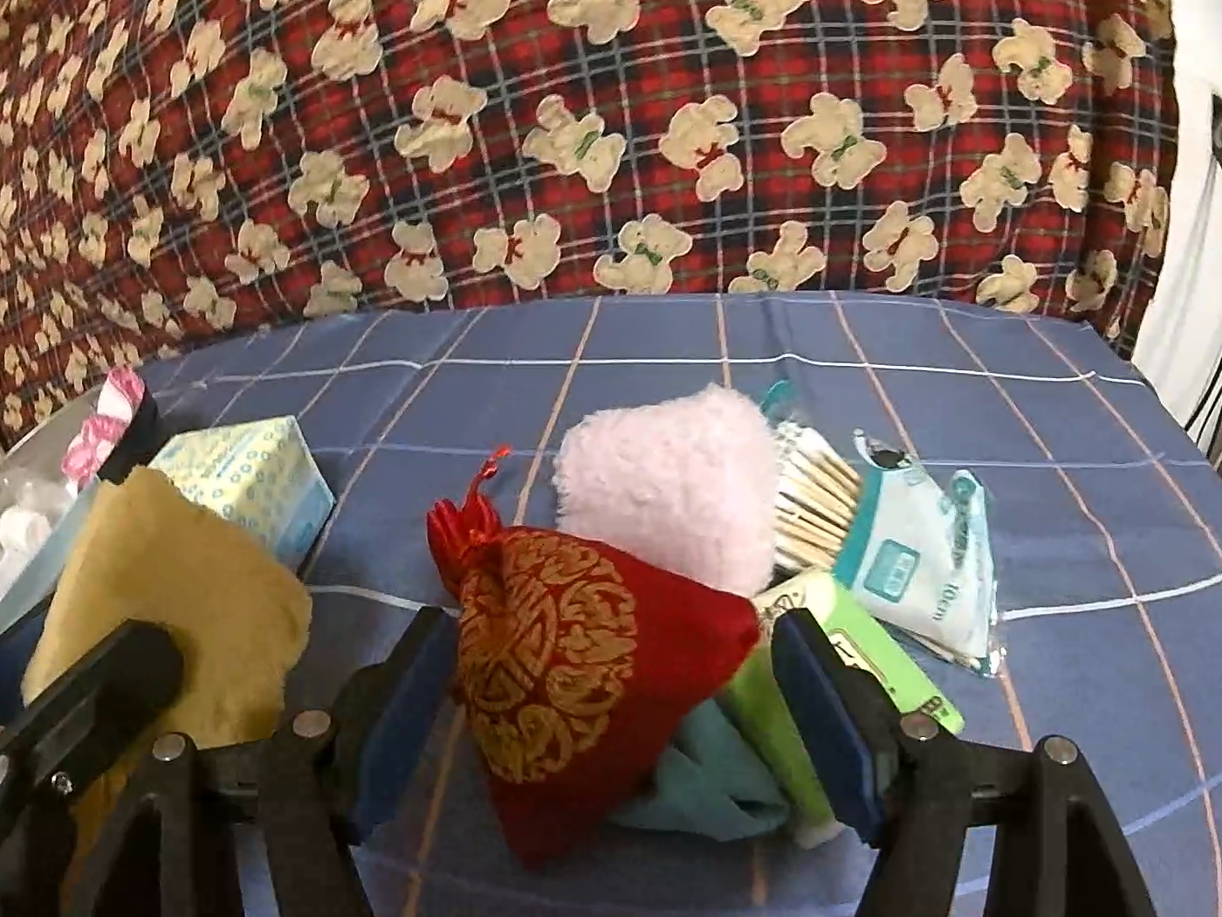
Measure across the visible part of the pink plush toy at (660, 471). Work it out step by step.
Physical span ≈ 6.8 cm
Edge pixels: (562, 444), (773, 503)
Apparent span = √((773 - 562)² + (503 - 444)²) = 219 px
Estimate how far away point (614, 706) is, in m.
0.105
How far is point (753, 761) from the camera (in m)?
0.111
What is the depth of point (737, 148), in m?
0.317
